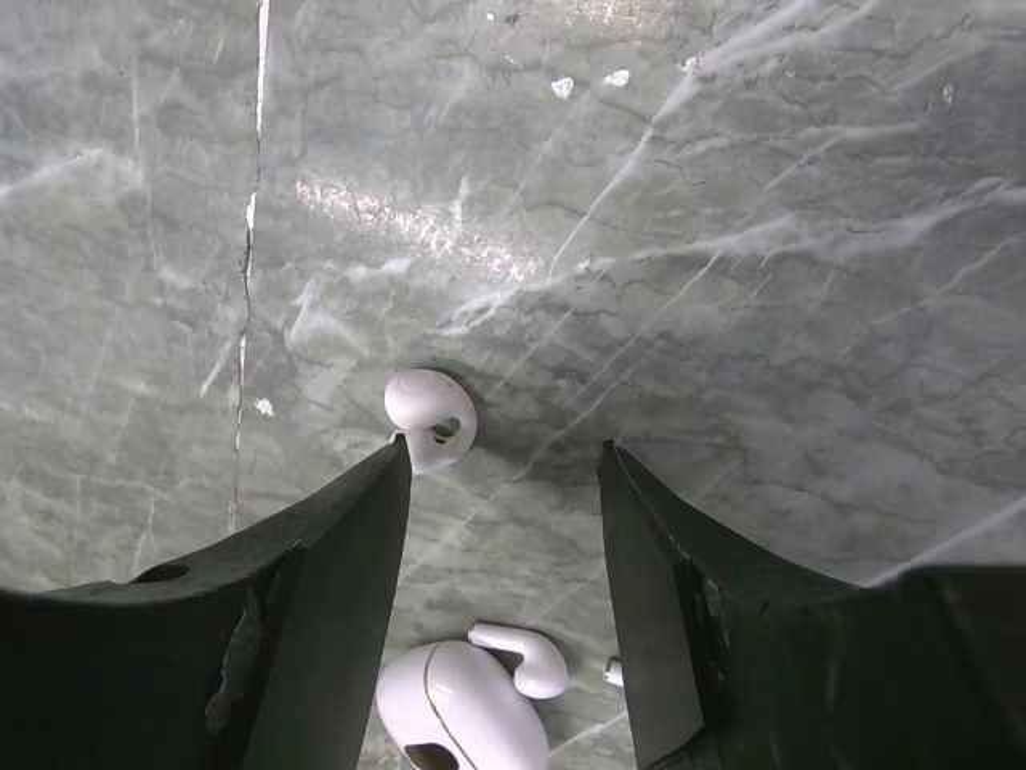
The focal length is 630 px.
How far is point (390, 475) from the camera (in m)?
0.129
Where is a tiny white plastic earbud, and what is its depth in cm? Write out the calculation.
Location: (428, 408)
Edges: (413, 371), (453, 461)
Size in pixels = √((453 − 413)² + (461 − 371)²) = 98 px
Actual size ≈ 2.5 cm
Distance from the camera = focal length × actual size ÷ size in pixels = 630 × 2.5 ÷ 98 = 16.1 cm
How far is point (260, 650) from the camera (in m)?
0.068
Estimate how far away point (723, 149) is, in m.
0.119
